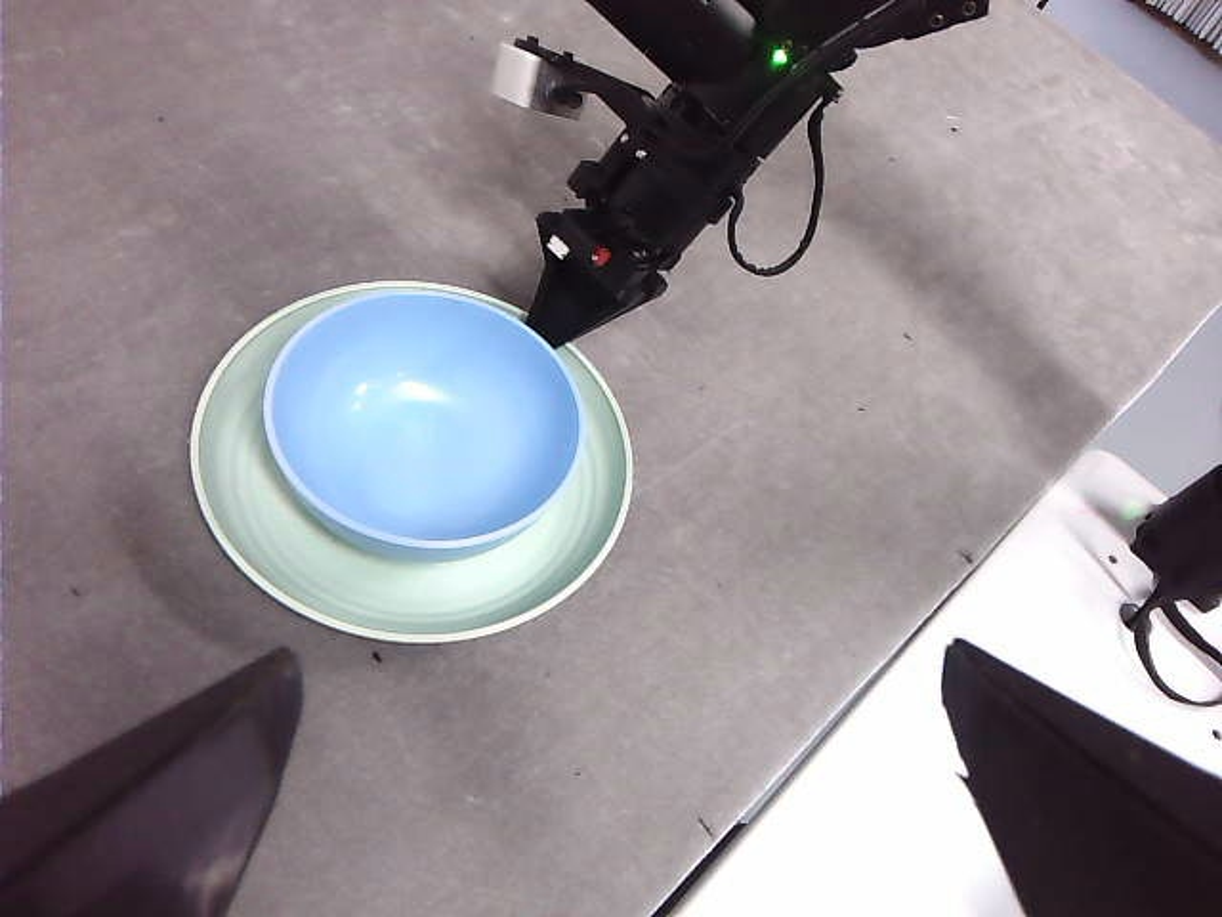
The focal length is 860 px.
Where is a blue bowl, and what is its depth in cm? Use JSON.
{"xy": [422, 415], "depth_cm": 44.1}
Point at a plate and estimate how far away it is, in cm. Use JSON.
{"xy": [396, 600], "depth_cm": 38.8}
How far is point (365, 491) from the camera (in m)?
0.410
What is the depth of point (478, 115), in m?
0.584
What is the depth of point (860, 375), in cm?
54.3
